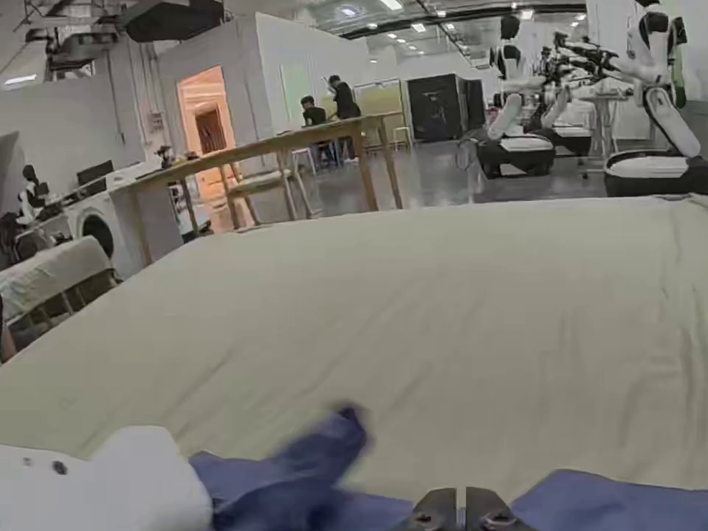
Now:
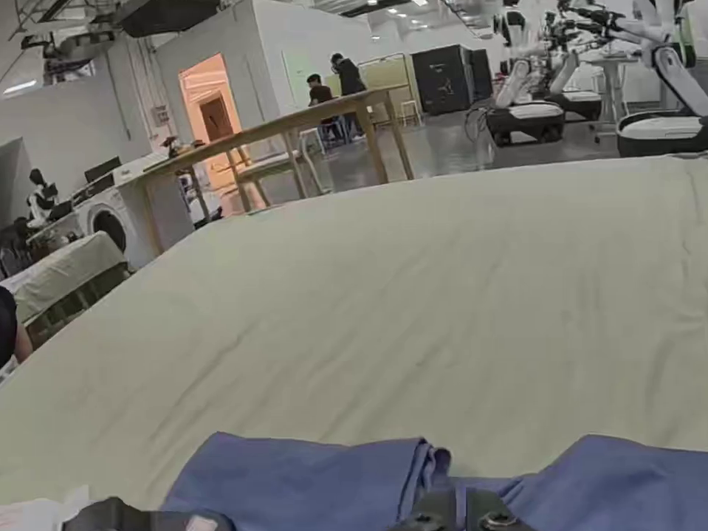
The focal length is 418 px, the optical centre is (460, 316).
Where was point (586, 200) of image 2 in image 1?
[570, 239]
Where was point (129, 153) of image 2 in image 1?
[122, 159]
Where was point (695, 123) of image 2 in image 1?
[682, 163]
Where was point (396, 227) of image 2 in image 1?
[383, 257]
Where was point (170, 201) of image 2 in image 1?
[160, 211]
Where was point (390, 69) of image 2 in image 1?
[385, 95]
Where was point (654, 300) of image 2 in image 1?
[630, 341]
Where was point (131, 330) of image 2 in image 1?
[117, 340]
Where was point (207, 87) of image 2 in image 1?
[204, 98]
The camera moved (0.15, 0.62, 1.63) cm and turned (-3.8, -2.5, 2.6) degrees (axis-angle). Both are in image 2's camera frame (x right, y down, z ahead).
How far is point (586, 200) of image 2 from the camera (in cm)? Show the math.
In image 1: (570, 239)
Lens distortion: too large to triangulate
Depth ≈ 72.8 cm
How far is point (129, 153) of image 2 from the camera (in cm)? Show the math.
In image 1: (122, 159)
Lens distortion: too large to triangulate
Depth ≈ 567.4 cm
